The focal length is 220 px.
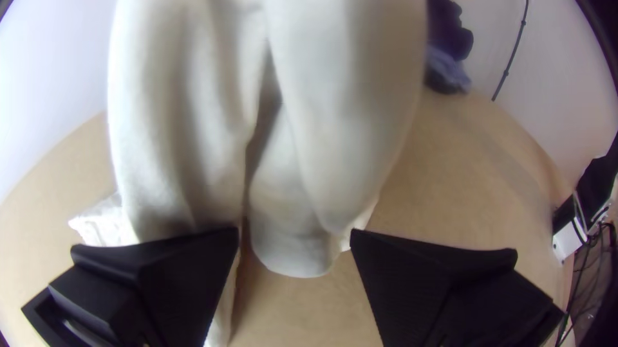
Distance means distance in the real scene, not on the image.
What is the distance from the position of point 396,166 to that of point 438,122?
0.443ft

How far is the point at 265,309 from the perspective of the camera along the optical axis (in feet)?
0.421

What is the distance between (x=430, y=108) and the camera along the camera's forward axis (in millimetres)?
284

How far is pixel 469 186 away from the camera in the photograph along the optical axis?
193mm

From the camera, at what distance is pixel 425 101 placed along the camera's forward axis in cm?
29.3

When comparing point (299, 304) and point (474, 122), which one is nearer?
point (299, 304)

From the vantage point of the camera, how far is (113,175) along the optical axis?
195mm

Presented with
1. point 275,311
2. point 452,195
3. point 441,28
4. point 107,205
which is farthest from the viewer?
point 441,28

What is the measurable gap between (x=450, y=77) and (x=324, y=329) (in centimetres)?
43.3

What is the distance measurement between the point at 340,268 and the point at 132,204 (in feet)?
0.441

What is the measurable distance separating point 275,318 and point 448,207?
0.182 metres

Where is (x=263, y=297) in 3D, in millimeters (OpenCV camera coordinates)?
(-20, 81, 134)

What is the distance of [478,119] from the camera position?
0.281 meters

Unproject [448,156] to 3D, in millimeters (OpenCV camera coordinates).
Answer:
(187, -26, 220)

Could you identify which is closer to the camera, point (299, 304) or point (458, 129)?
point (299, 304)

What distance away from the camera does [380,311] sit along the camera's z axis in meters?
0.072

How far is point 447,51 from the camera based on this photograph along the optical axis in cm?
28.1

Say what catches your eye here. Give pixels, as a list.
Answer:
- t-shirt (257, 129)
